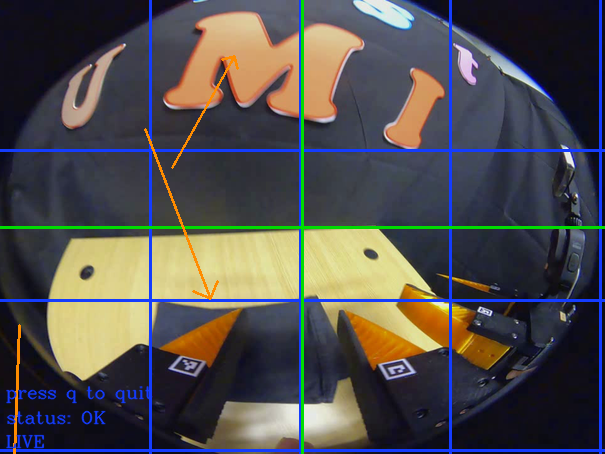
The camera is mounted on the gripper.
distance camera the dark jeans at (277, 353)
The dark jeans at (277, 353) sits about 24.8 cm away.
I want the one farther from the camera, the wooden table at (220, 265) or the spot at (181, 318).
Farther: the wooden table at (220, 265)
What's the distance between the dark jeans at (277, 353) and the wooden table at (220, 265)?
Around 22.6 cm.
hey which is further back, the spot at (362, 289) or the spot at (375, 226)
Farther: the spot at (375, 226)
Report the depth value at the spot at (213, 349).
The spot at (213, 349) sits about 8.1 cm away.
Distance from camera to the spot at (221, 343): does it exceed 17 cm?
nope
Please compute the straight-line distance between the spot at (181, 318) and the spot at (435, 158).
Just about 78.9 cm.
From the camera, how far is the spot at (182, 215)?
The camera is 38.9 cm from the spot at (182, 215).
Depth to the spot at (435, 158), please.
Depth: 50.8 cm.
